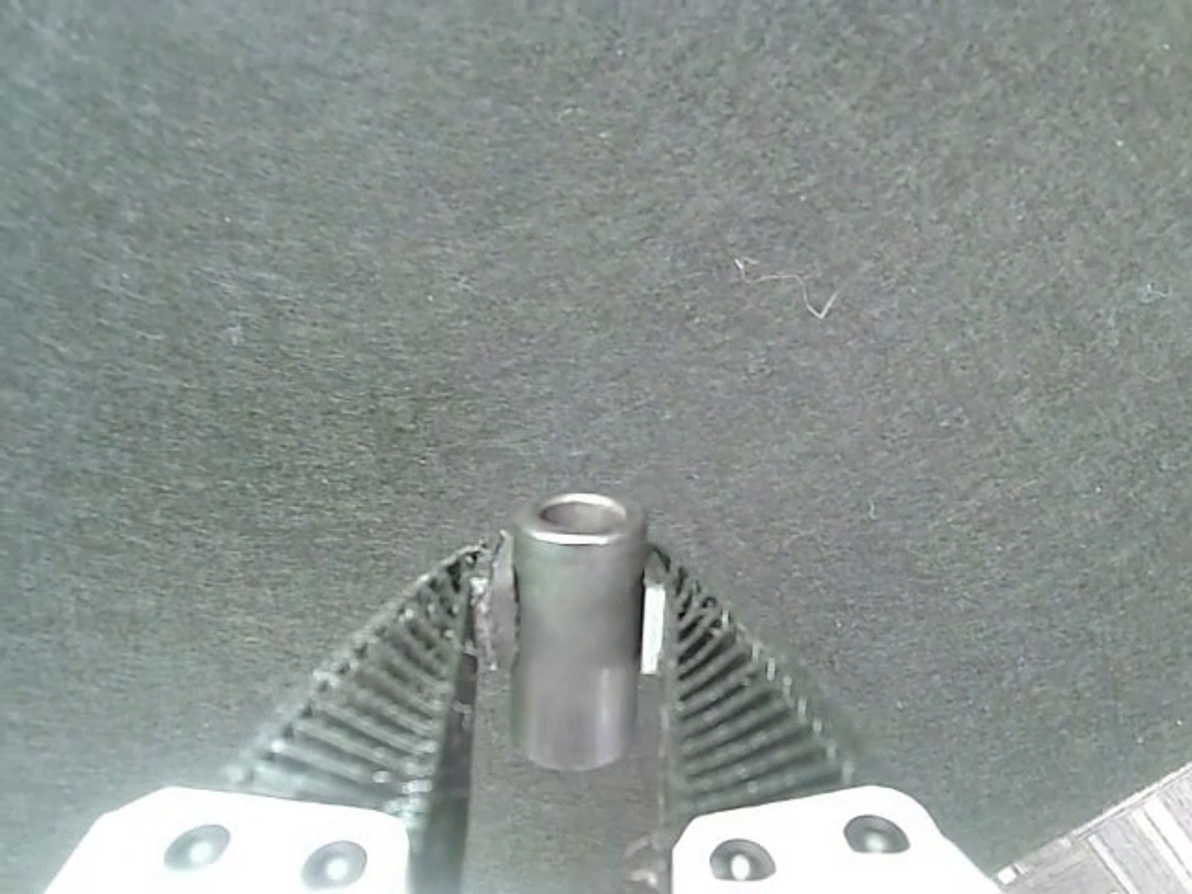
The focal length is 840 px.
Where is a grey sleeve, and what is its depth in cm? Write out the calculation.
Location: (580, 643)
Opposite edges: (581, 494), (581, 770)
Size in pixels = 770 - 494 = 276 px
Physical size ≈ 4.2 cm
Depth = focal length · physical size / size in pixels = 840 · 4.2 / 276 = 12.8 cm
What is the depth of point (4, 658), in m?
0.191
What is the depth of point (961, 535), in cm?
19.6
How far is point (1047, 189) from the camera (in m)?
0.172
